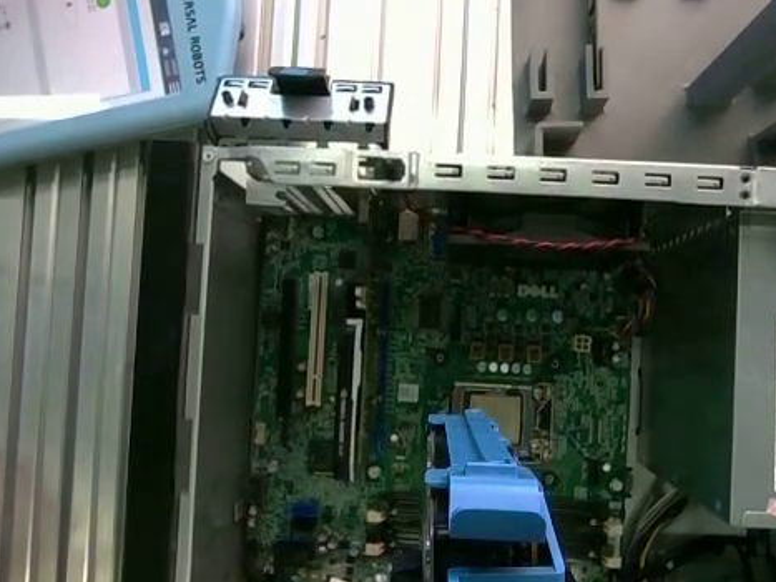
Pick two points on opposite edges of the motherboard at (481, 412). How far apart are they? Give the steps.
Actual size ≈ 24.1 cm
Endpoints: (257, 401), (629, 420)
Size in the image = √((629 - 257)² + (420 - 401)²) = 372 px
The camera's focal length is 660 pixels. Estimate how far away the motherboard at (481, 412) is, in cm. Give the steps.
Distance from the camera = focal length × actual size / size in the image = 660 × 24.1 / 372 = 42.8 cm
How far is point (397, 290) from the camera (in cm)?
42.9
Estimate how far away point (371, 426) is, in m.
0.39
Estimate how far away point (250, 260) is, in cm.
39.1
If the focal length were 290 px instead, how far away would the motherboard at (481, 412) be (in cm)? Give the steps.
Distance from the camera = focal length × actual size / size in the image = 290 × 24.1 / 372 = 18.8 cm
